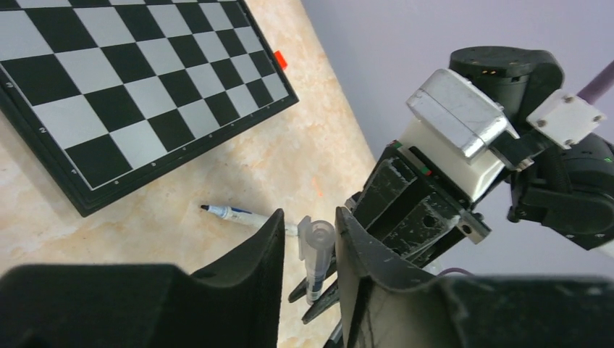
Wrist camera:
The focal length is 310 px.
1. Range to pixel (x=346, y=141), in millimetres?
The depth is 581 mm.
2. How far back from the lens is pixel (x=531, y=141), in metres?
It's roughly 0.141 m from the lens.
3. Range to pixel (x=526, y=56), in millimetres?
Around 208 mm.
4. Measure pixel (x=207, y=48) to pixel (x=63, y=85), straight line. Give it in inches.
About 6.3 in.
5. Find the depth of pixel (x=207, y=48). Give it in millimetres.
Its depth is about 363 mm.
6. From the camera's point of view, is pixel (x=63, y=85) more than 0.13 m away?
Yes
